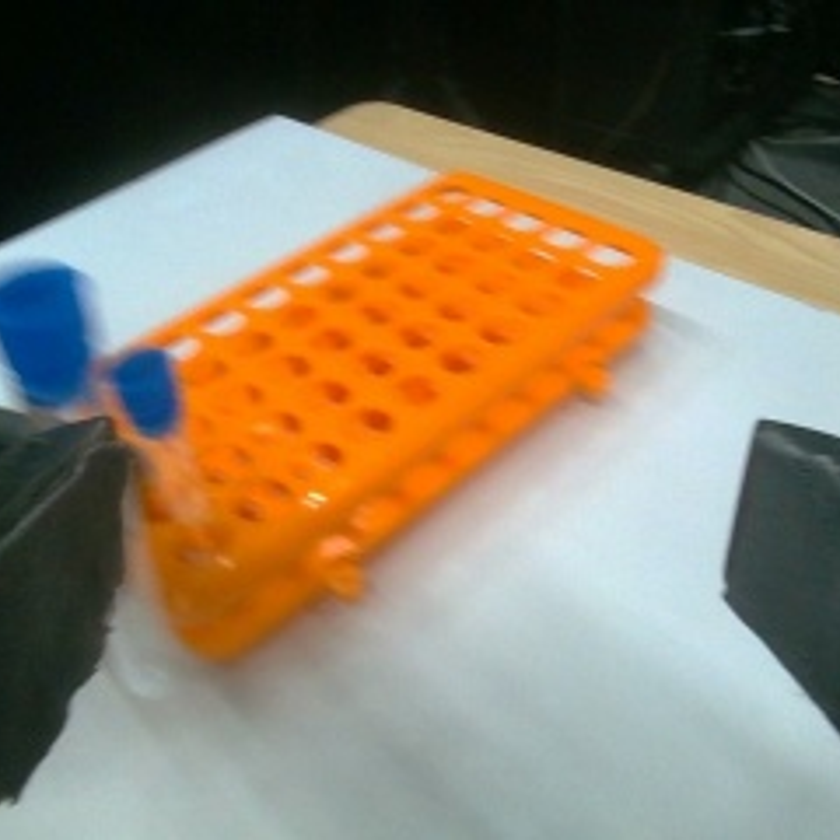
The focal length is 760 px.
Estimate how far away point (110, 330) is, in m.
0.40
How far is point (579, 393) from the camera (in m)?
0.32
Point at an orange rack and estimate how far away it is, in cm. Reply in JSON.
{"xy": [383, 358], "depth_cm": 28.3}
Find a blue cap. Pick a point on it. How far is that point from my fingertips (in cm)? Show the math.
Where the fingertips would meet: at (408, 463), depth ~ 11.2 cm
Blue cap: at (145, 390), depth ~ 18.0 cm
Ahead = object depth - fingertip depth = 18.0 - 11.2 = 6.8 cm
Right of the fingertips ~ -5.7 cm
Down from the fingertips ~ -1.3 cm
Total distance = sqrt(ahead**2 + right**2 + down**2) = sqrt(6.8**2 + (-5.7)**2 + (-1.3)**2) = 9.0 cm
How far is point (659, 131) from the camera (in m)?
1.48
